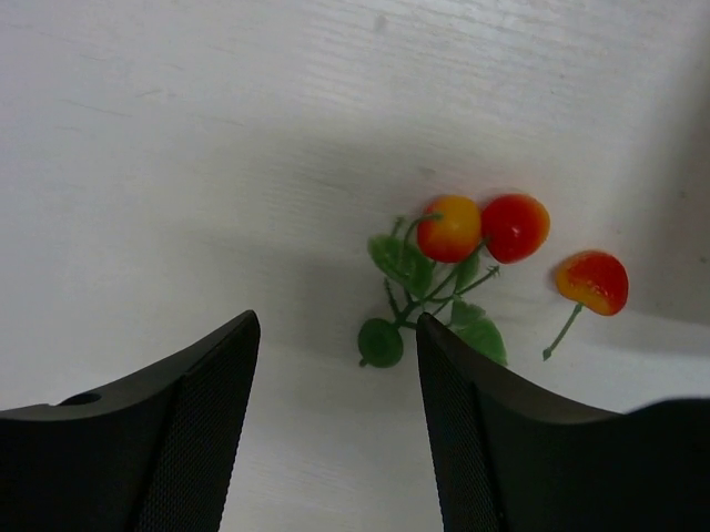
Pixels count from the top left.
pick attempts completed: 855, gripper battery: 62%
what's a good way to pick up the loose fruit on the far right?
gently pinch its round body, not the thin stem

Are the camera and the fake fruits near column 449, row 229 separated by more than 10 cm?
yes

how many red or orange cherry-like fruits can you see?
there are three of them.

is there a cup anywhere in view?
no, there's no cup

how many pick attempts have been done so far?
855 pick attempts

